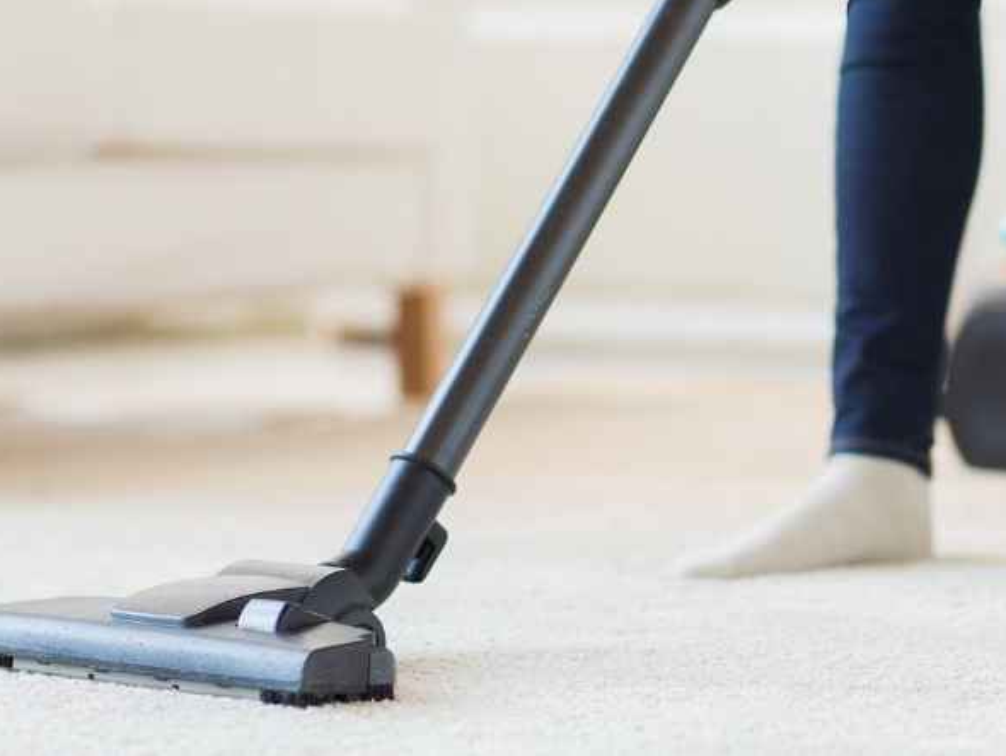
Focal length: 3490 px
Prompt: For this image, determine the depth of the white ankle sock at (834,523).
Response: 2.62 meters

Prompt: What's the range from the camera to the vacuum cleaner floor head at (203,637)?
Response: 2.11 meters

